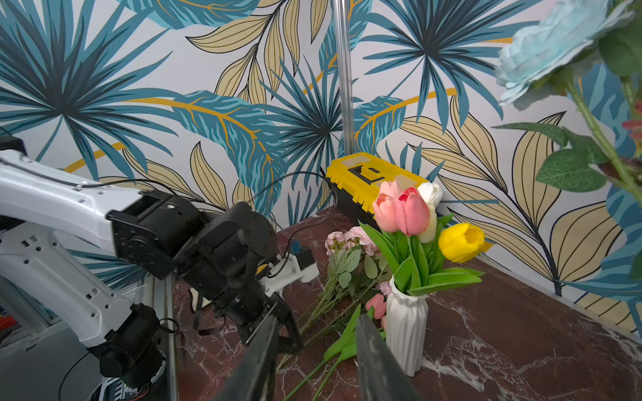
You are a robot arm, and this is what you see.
If the bloom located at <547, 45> were moved to exactly where the wallpaper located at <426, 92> is, would it look bigger in the photo?
Answer:
no
To get the bloom more centred, should the arm rotate the camera a bit left?
Answer:
no
If the coral-pink fabric tulip located at <375, 302> is nudged a bit to the right in the camera view, does the horizontal gap between it and the bloom shrink?
Answer:
yes
Would the yellow tulip located at <462, 238> appear on the left or right if this photo were shown unmirrored?
Answer:
right
With pixel x increasing to the right, is the image centre's x minus the yellow tulip located at <462, 238>'s x-coordinate negative or positive?
Answer:
negative
